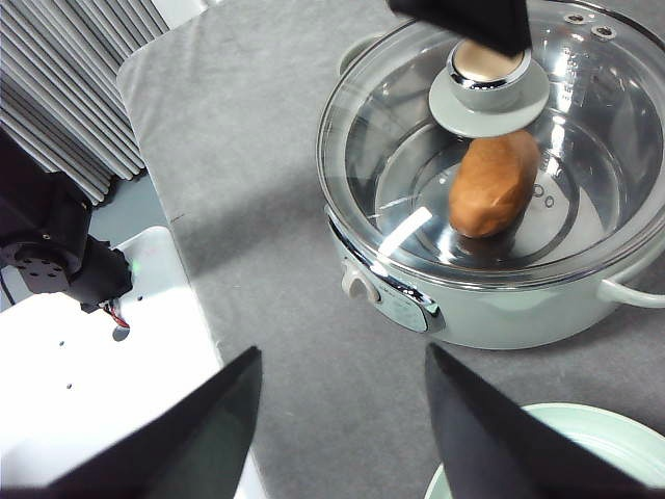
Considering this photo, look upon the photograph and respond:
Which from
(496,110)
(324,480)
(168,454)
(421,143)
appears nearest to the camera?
(168,454)

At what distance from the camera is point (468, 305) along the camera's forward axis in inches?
11.30

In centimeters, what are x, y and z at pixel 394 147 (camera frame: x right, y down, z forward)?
(4.8, -9.3, 43.0)

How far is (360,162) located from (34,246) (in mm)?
279

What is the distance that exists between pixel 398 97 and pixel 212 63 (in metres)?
0.349

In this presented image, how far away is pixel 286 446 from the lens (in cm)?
38.8

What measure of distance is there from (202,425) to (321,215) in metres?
0.404

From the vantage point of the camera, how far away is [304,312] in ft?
1.439

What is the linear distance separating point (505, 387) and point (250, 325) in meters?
0.230

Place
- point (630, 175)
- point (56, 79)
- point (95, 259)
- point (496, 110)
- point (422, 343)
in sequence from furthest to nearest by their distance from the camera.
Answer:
1. point (56, 79)
2. point (95, 259)
3. point (422, 343)
4. point (630, 175)
5. point (496, 110)

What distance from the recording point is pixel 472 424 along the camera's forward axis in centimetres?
8.9

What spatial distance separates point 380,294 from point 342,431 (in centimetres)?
13.0

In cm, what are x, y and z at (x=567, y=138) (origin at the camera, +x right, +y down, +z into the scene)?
(18.5, -9.0, 38.7)

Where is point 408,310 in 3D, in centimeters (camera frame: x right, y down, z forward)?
(4.6, 4.3, 32.1)

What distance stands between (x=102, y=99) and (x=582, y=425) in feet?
5.052

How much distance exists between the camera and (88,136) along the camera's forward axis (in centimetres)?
150.4

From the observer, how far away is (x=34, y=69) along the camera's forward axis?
1.272m

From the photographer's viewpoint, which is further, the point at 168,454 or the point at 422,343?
the point at 422,343

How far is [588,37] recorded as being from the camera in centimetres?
32.5

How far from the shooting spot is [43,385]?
473 millimetres

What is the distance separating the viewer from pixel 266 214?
1.645ft

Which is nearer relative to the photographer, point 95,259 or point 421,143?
point 421,143

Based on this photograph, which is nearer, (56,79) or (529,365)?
(529,365)
